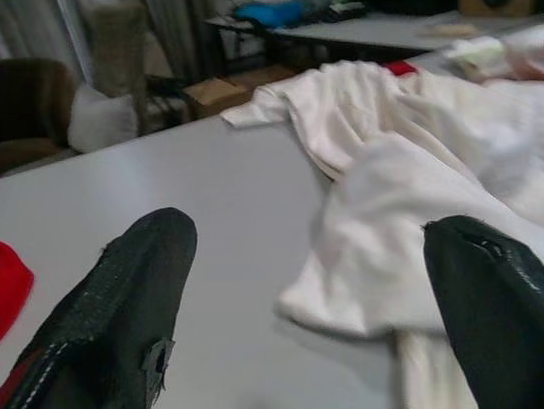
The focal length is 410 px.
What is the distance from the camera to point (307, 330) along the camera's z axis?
0.265 meters

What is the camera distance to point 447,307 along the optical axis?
0.297ft

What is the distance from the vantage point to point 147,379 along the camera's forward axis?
0.072 meters

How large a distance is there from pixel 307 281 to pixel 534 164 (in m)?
0.199

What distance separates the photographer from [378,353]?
9.42 inches

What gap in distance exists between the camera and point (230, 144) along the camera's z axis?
549 millimetres

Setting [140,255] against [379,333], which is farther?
[379,333]

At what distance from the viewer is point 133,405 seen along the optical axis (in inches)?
2.69

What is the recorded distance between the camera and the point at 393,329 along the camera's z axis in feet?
0.805

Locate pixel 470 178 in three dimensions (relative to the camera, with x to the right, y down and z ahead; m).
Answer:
(0.150, -0.019, 0.302)

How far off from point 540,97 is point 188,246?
1.318 feet

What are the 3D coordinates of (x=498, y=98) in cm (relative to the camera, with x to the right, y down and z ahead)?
(21.6, -10.1, 38.0)

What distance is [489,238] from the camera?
0.252ft

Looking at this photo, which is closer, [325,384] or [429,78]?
[325,384]

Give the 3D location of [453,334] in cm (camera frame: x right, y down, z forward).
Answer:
(4.0, 2.8, 8.8)

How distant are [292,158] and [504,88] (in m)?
0.235

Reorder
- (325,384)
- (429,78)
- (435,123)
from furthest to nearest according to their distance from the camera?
(429,78) → (435,123) → (325,384)

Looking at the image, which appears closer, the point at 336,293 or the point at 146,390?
the point at 146,390

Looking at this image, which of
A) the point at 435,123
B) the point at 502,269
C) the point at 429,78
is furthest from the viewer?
the point at 429,78

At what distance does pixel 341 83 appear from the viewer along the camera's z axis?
542mm

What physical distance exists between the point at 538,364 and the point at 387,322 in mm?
186

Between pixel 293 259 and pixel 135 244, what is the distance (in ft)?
0.841

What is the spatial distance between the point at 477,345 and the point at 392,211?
0.689 ft
